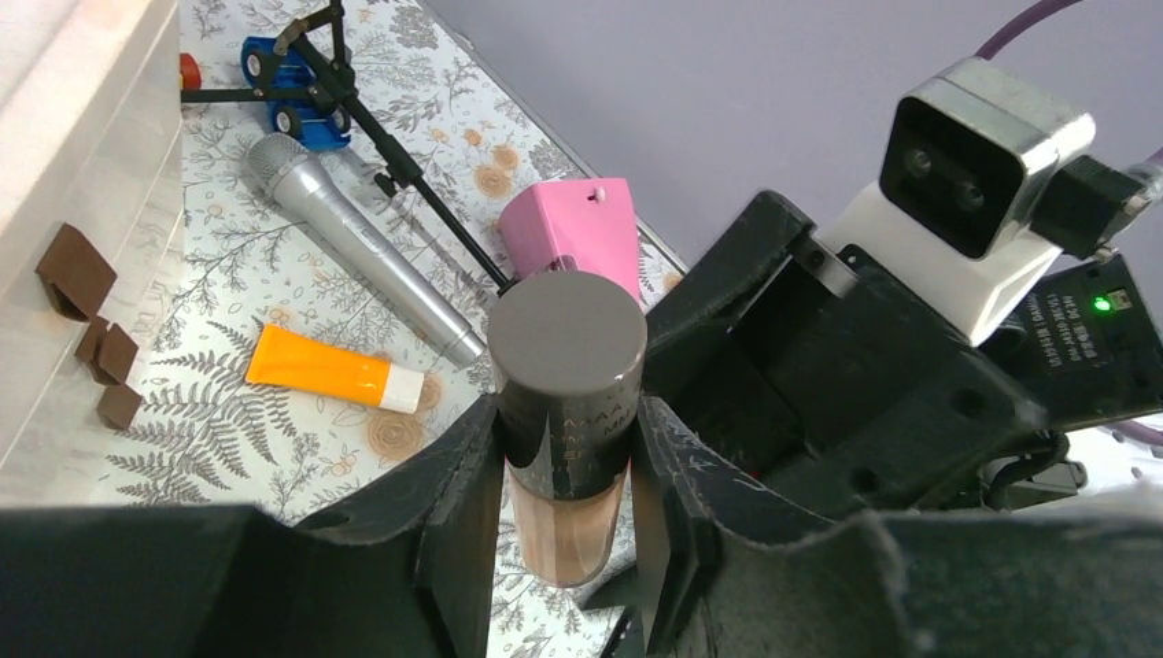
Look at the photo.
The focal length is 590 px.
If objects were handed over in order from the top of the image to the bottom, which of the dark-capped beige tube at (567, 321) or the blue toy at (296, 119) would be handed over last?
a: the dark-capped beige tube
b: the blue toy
a
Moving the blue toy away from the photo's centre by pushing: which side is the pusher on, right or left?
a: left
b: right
b
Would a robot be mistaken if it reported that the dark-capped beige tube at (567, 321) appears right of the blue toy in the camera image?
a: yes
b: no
b
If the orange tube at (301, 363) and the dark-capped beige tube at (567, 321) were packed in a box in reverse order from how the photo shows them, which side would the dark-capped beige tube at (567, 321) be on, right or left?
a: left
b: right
a
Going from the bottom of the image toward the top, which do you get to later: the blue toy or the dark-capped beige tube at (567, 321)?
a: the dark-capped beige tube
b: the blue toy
b
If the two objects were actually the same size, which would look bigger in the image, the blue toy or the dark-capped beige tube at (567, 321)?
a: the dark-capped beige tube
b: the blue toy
a
